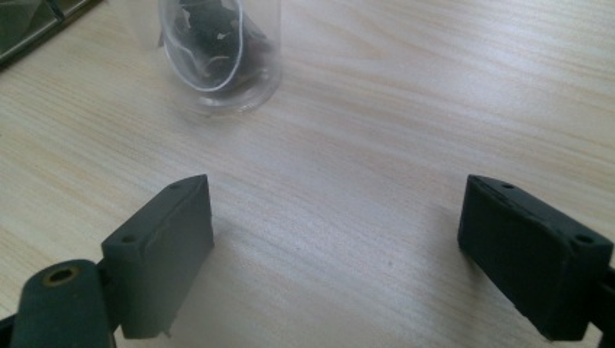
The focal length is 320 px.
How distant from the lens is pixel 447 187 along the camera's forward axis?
117mm

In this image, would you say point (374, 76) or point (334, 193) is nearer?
point (334, 193)

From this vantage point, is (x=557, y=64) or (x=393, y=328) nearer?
(x=393, y=328)

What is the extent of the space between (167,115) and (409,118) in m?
0.102

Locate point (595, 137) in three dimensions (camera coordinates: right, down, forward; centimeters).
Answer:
(11.7, -1.5, 12.7)

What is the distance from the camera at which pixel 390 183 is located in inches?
4.64

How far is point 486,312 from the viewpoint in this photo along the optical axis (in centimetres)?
9.7

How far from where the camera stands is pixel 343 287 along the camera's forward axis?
3.96 inches

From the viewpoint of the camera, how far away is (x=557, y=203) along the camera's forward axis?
0.372 feet

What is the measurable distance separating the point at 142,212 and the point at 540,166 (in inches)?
5.38

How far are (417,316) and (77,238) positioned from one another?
0.116 metres

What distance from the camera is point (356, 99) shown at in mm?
137

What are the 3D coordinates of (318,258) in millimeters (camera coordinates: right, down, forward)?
(4, 28, 105)

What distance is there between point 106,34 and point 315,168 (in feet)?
0.423

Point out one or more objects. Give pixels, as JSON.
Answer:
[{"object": "clear plastic cup", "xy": [221, 50]}]

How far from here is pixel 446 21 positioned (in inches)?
6.31

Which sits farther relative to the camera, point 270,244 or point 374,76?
point 374,76

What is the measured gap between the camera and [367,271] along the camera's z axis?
10.3cm
